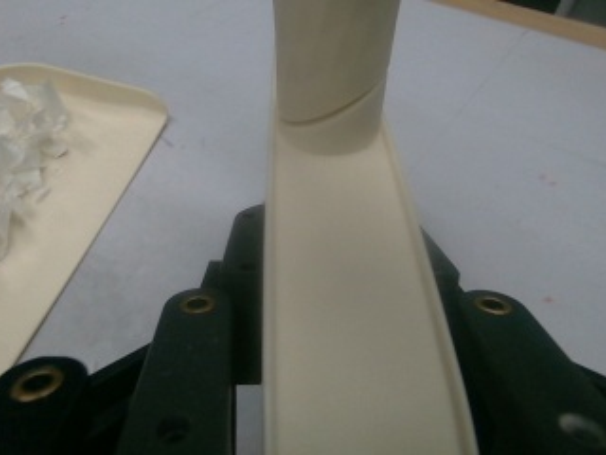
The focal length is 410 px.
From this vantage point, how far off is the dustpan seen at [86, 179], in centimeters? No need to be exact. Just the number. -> 22
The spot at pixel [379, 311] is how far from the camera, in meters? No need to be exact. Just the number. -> 0.07
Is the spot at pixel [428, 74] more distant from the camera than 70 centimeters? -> no
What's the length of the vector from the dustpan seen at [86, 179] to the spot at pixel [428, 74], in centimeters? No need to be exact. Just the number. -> 24
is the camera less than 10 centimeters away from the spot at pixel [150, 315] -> no
